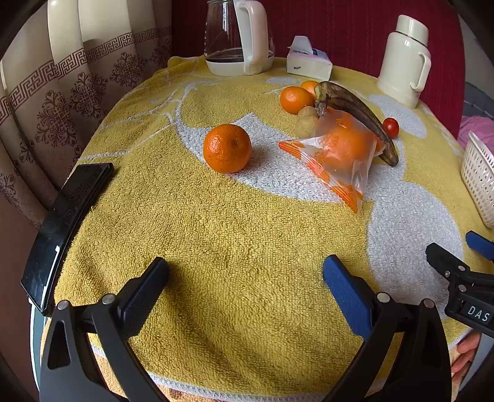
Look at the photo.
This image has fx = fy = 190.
Query: Grasp planning: width of the orange located at column 227, row 148, in centimeters?
Result: 3.7 cm
